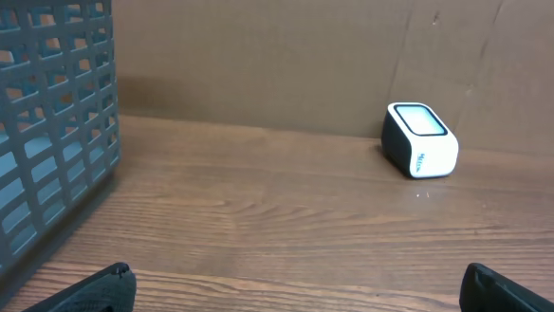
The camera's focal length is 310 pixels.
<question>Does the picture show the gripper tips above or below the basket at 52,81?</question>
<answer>Below</answer>
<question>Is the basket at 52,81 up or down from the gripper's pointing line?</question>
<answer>Up</answer>
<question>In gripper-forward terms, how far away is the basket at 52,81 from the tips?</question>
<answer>Around 20.4 centimetres</answer>
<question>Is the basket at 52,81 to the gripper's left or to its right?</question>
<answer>Left</answer>
